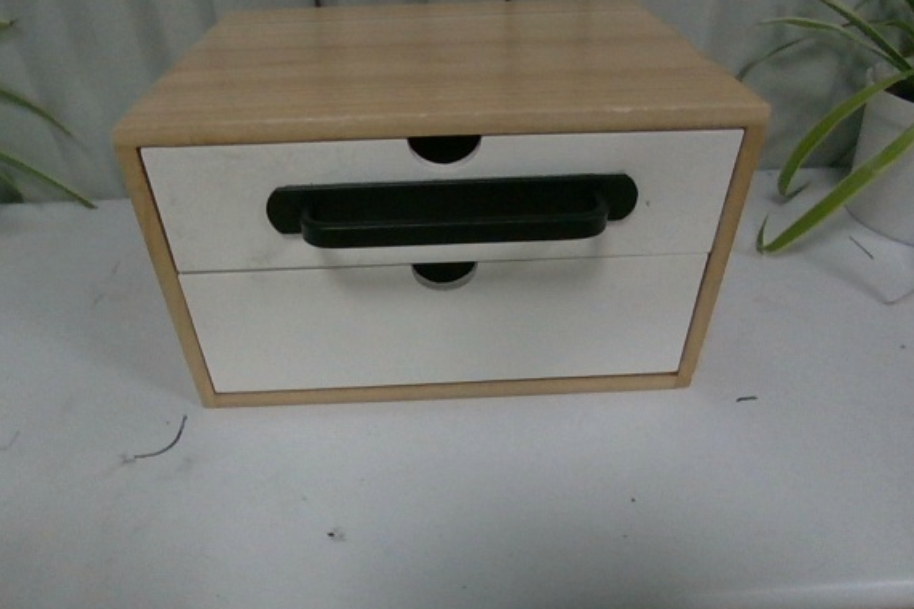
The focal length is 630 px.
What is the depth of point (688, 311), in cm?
42.0
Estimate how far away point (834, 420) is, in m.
0.44
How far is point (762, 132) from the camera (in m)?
0.34
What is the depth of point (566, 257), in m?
0.38
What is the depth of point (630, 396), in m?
0.45
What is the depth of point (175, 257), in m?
0.37
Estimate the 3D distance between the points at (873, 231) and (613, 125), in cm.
44.4
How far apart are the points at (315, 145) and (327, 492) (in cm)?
21.7
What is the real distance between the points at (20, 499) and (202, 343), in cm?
13.9
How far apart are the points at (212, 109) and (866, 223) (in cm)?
62.1
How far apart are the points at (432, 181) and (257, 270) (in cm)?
11.8
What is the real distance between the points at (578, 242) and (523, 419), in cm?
13.1
